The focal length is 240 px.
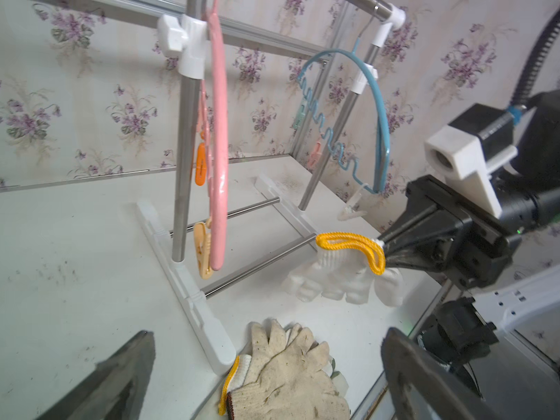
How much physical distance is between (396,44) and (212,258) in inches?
34.86

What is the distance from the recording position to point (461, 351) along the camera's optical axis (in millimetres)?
474

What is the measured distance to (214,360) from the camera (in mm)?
369

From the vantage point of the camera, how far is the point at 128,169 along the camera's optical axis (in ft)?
2.184

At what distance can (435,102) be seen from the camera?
0.719 m

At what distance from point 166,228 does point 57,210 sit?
0.732ft

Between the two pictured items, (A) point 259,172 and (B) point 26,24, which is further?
(A) point 259,172

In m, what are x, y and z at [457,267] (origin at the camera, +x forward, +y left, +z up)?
(0.230, -0.166, -0.051)

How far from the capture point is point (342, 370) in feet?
1.471

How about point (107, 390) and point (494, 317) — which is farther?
point (494, 317)

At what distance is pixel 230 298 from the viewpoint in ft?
1.569

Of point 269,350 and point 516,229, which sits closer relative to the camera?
point 516,229

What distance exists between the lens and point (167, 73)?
1.973ft

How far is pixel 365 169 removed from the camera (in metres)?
0.913

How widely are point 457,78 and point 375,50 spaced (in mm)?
385

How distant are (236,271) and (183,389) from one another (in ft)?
0.729

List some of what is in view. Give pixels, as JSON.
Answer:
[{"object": "white glove", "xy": [330, 280]}]

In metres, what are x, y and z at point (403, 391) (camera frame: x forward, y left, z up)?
(0.085, -0.043, -0.059)
